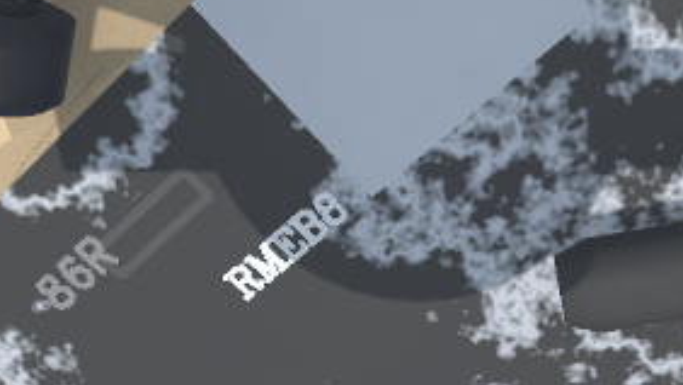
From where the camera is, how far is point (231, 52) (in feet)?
0.416

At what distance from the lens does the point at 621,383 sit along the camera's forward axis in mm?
132

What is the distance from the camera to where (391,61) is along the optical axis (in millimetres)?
121

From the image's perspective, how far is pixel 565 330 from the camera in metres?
0.131
